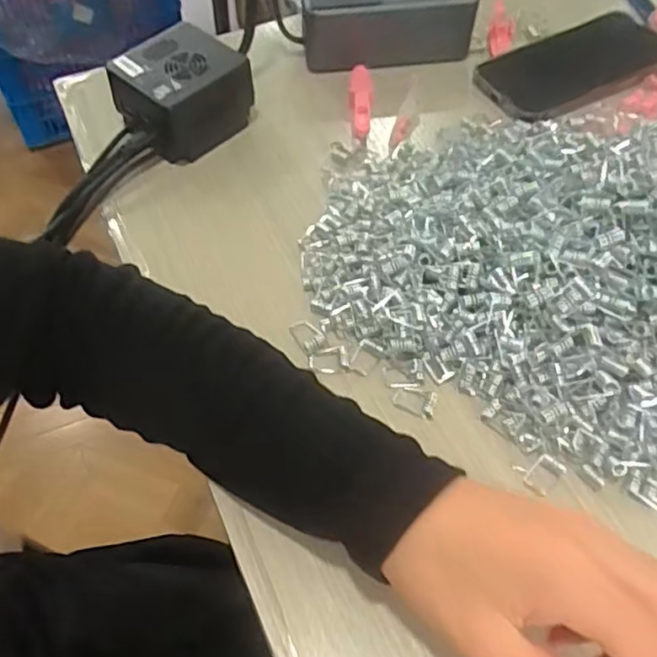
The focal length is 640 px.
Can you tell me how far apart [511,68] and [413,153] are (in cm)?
12.9

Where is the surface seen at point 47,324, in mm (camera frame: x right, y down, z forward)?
(-129, -1, 286)

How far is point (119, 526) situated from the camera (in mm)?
1018

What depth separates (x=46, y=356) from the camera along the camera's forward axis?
0.293 meters

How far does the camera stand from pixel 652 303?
34.4cm

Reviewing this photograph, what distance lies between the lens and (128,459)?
106.0 cm

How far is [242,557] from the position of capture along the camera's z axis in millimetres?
305

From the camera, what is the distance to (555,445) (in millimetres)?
333

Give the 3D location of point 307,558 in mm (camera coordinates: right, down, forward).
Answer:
(-11, 113, 303)

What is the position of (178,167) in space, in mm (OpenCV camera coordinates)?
(-108, -113, 460)

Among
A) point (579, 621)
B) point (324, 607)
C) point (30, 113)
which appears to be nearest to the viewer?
point (579, 621)

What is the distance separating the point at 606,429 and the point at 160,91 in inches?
13.32

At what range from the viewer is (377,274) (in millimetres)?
384

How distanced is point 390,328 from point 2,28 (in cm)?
122.5

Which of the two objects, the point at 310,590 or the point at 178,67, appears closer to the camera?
the point at 310,590

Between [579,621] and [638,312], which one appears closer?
[579,621]

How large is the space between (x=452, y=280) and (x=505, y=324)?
0.040 m

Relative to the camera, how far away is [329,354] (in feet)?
1.213

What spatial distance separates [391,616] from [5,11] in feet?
4.372

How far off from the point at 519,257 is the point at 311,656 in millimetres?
232

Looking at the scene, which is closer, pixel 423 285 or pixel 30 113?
pixel 423 285

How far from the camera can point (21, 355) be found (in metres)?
0.292

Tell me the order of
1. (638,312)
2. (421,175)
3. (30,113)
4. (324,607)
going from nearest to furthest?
(324,607), (638,312), (421,175), (30,113)
